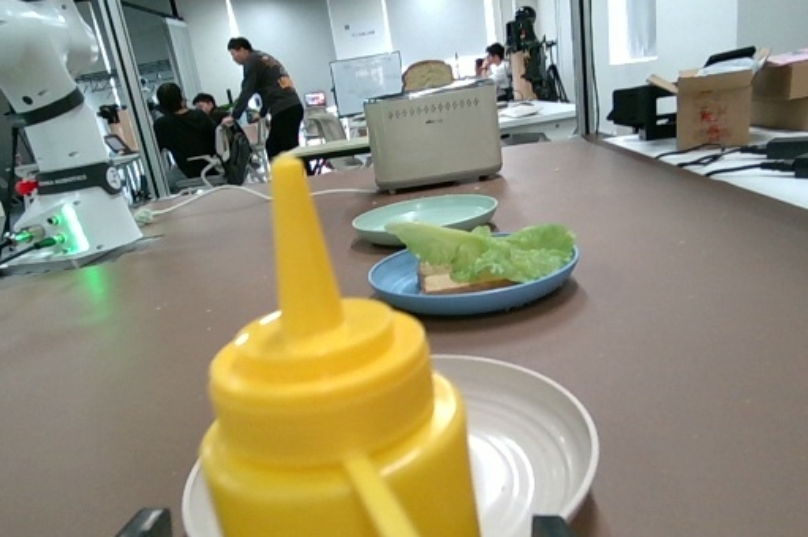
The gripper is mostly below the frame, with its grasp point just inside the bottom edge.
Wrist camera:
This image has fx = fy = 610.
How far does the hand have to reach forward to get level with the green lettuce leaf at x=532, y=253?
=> 390 mm
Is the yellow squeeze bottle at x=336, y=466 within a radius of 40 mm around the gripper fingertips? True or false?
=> false
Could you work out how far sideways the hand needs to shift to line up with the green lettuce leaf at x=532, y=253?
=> right: 134 mm
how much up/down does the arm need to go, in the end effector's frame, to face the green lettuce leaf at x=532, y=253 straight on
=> up: 61 mm
